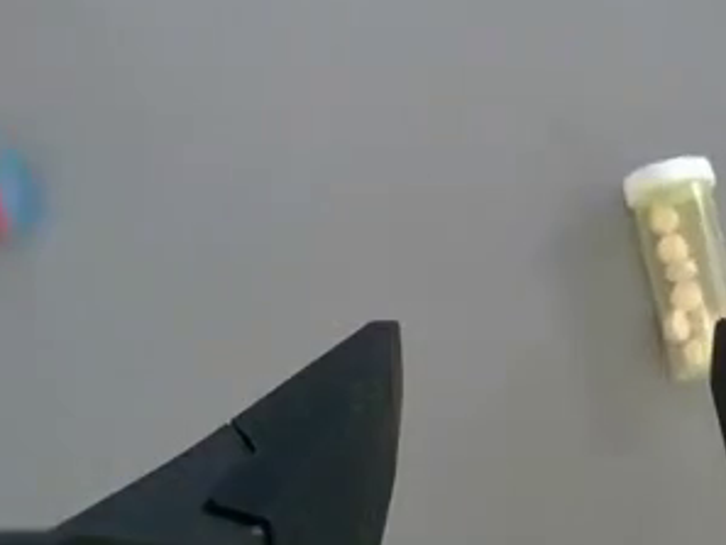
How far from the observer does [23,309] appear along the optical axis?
23.2cm

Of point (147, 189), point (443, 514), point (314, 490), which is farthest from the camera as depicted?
point (147, 189)

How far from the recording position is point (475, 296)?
0.230 meters

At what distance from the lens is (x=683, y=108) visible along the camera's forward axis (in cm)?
24.7

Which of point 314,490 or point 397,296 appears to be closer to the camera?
point 314,490

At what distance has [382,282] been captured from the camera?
232 mm

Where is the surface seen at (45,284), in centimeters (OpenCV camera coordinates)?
(-8.4, 0.3, 23.3)

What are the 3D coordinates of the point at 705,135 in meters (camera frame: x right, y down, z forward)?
(0.111, -0.044, 0.244)

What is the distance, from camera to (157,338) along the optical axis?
229 mm

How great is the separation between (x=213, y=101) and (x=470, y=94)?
3.08 inches

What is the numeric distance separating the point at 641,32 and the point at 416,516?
0.170m

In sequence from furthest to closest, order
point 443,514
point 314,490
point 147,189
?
point 147,189
point 443,514
point 314,490

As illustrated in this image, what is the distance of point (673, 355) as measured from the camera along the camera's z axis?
0.733 ft

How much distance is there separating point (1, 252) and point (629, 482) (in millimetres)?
183

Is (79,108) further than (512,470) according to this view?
Yes

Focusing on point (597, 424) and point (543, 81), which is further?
point (543, 81)

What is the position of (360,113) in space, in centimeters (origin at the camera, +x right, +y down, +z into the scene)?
(0.0, -4.9, 24.7)

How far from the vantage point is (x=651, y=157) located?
242 millimetres

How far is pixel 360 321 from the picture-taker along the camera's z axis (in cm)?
22.9

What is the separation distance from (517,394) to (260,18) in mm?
142

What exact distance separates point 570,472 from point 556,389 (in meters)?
0.023

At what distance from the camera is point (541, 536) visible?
0.694 feet

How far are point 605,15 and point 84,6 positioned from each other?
166mm
